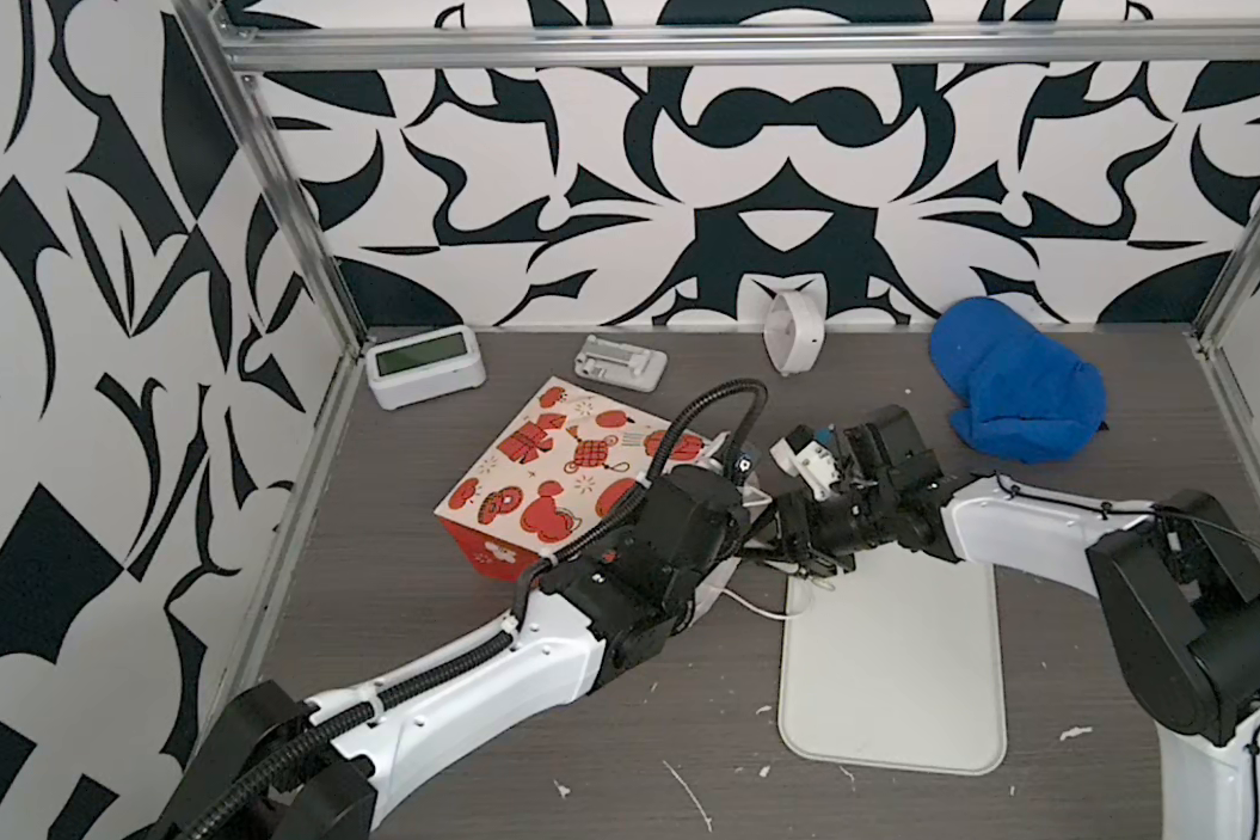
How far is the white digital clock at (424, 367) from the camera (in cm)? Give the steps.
Opposite edges: (364, 381), (485, 353)
Real size ≈ 14.9 cm
Apparent size = sqrt((485 - 364)^2 + (381 - 353)^2) = 124 px
Focal length ≈ 910 px
Distance from the camera = focal length * real size / apparent size = 910 * 14.9 / 124 = 109.3 cm
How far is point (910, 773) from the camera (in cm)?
85.2
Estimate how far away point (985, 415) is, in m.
1.08
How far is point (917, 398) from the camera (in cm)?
116.0
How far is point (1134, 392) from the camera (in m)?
1.20
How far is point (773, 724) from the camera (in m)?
0.88
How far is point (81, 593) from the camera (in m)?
0.80
